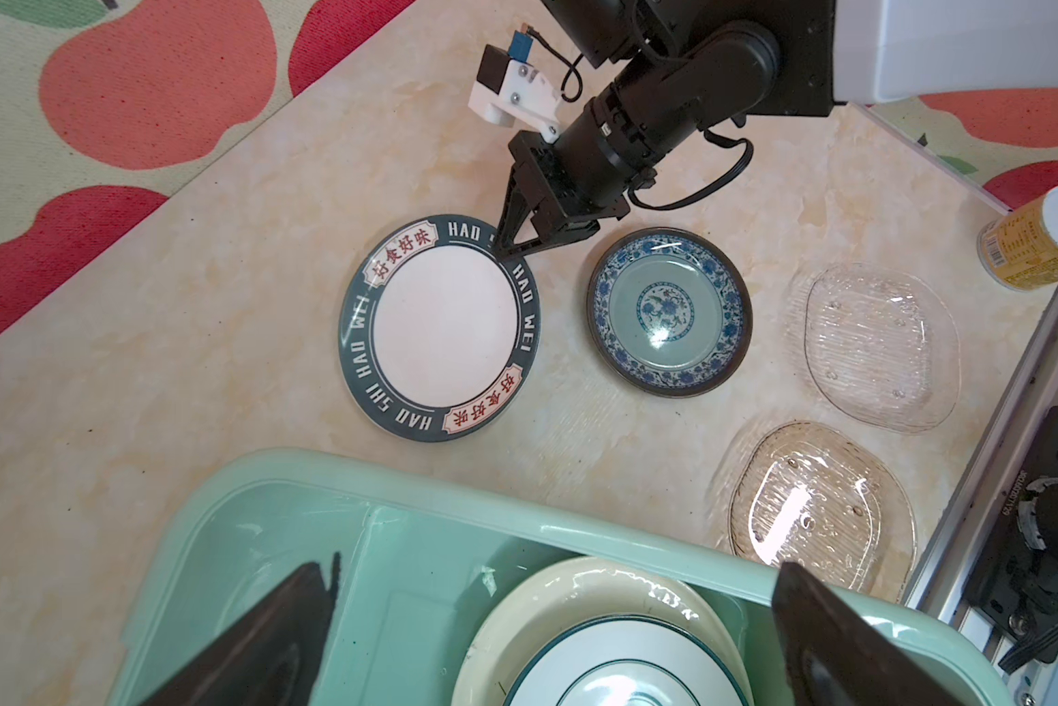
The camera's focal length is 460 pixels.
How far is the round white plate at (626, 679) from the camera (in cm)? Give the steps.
Physical span ≈ 13.8 cm
Edge pixels: (519, 678), (732, 678)
Apparent span = 732 − 519 = 213 px
Depth = focal length × physical span ÷ apparent span = 460 × 13.8 ÷ 213 = 29.8 cm
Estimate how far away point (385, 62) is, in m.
0.49
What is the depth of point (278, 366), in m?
0.39
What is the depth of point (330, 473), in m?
0.20
